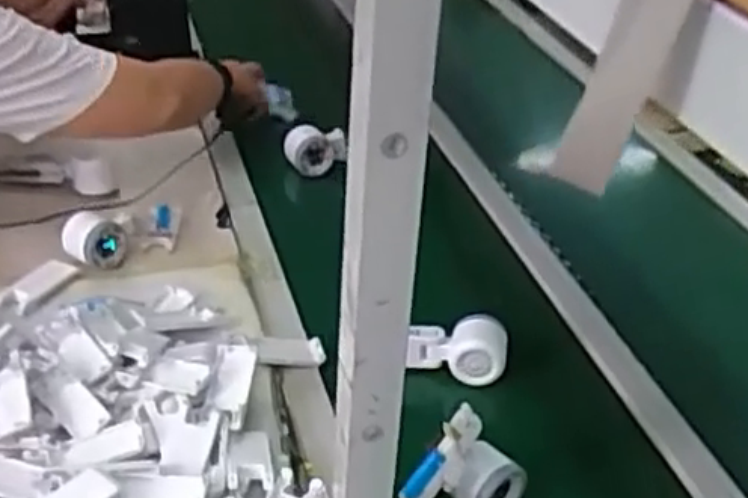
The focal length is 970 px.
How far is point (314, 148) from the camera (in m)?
1.316
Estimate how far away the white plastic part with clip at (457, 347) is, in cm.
100.5
